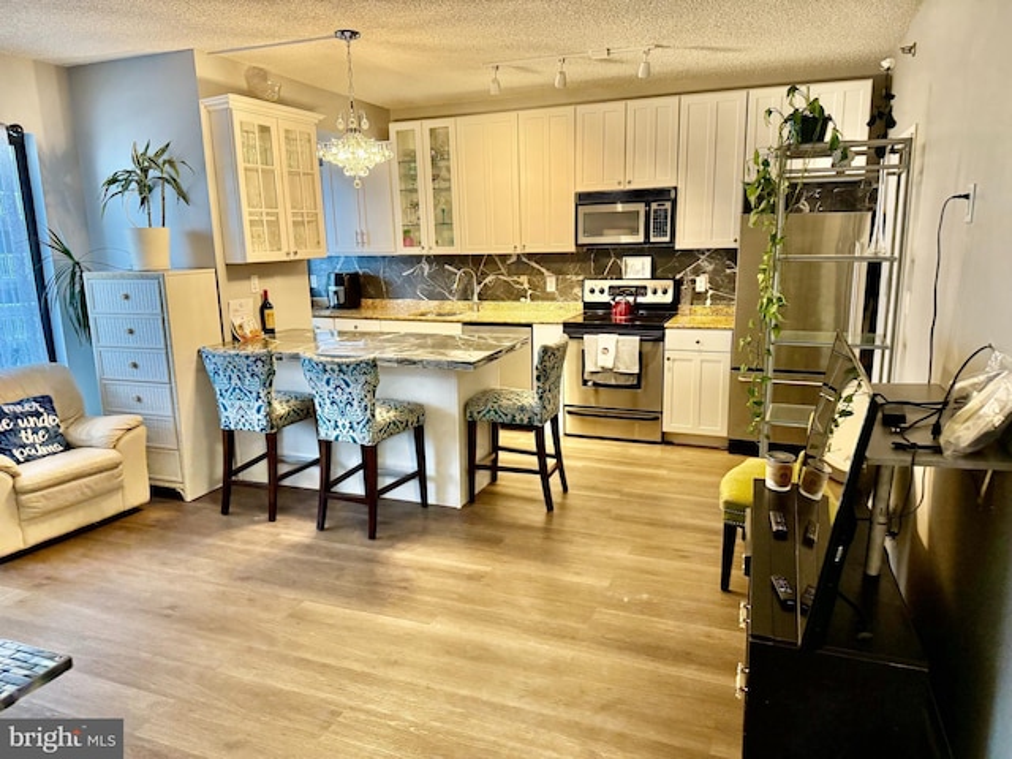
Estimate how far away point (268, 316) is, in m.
4.562
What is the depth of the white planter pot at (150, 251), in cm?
392.0
